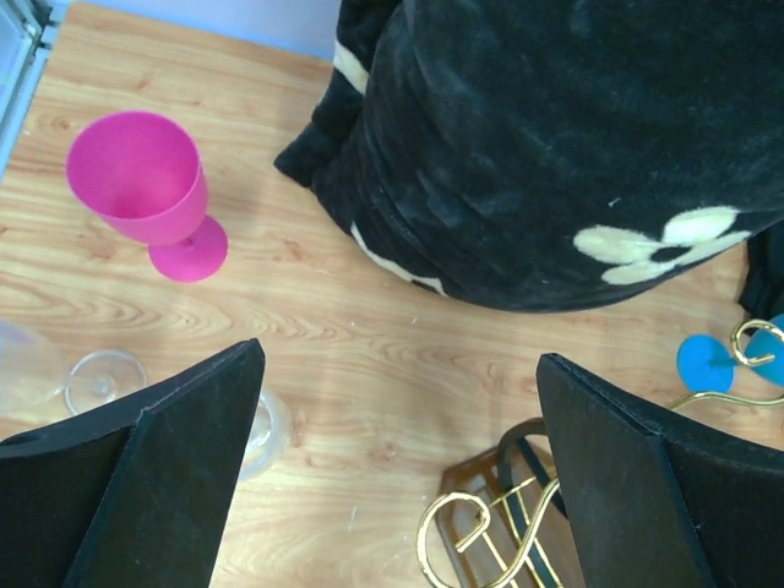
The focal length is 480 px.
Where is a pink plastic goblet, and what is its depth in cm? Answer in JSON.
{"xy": [135, 170], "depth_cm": 37.3}
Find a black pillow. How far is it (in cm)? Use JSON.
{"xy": [540, 156], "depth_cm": 23.7}
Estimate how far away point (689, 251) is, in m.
0.29
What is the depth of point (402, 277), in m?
0.47
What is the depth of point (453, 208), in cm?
31.6
